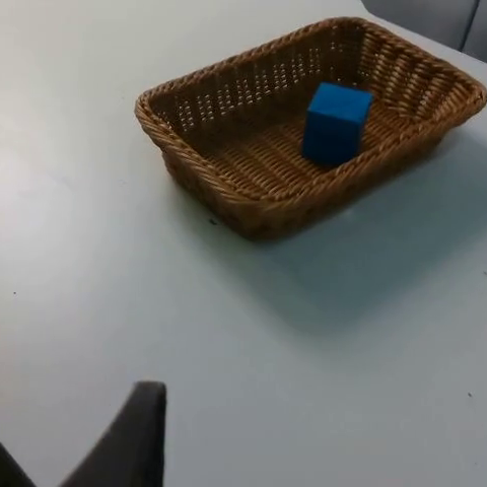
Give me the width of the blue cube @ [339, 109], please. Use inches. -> 2 in
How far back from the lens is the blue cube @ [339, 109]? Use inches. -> 21 in
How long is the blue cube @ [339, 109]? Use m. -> 0.07 m
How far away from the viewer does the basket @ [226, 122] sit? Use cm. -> 60 cm
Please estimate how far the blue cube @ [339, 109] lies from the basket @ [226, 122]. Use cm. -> 12 cm
